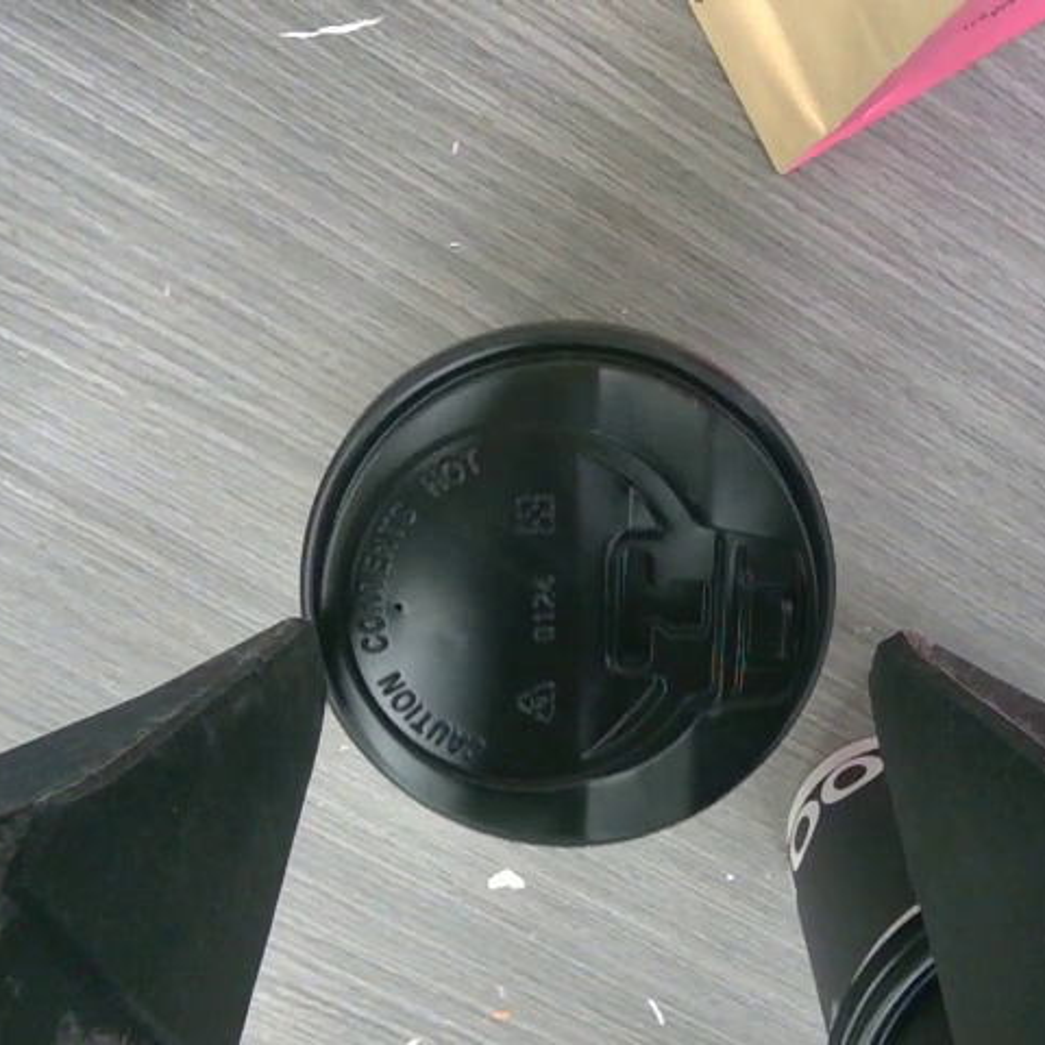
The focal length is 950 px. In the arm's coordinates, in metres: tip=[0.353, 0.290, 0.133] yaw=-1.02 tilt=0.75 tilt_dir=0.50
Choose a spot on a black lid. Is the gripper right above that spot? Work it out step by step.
Black lid: at (569, 586)
Going straight down, the gripper lands at: (594, 648)
Error right in the picture: about -0.004 m
Error up in the picture: about 0.011 m
Picture right, in the arm's axes = (cos(yaw), sin(yaw)) = (cos(-1.02), sin(-1.02)) = (0.523, -0.852)
Picture up, in the arm's axes = (-sin(yaw), cos(yaw)) = (0.852, 0.523)
Move = error right * picture right + error up * picture up = -0.004 * (0.523, -0.852) + 0.011 * (0.852, 0.523) = (0.007, 0.009) m
New position = tip + move = (0.353, 0.290) + (0.007, 0.009) = (0.360, 0.299) m
Length of the move = sqrt(0.007^2 + 0.009^2) = 0.011 m
Lined up (within 0.02 m)? 0.011 < 0.02, so yes
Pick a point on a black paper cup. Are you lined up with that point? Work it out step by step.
Black paper cup: at (858, 904)
Going straight down, the gripper lands at: (594, 648)
Error right in the picture: about 0.058 m
Error up in the picture: about -0.067 m
Picture right, in the arm's axes = (cos(yaw), sin(yaw)) = (cos(-1.02), sin(-1.02)) = (0.523, -0.852)
Picture up, in the arm's axes = (-sin(yaw), cos(yaw)) = (0.852, 0.523)
Move = error right * picture right + error up * picture up = 0.058 * (0.523, -0.852) + (-0.067) * (0.852, 0.523) = (-0.027, -0.084) m
New position = tip + move = (0.353, 0.290) + (-0.027, -0.084) = (0.326, 0.206) m
Length of the move = sqrt((-0.027)^2 + (-0.084)^2) = 0.088 m
Lined up (within 0.02 m)? 0.088 >= 0.02, so no
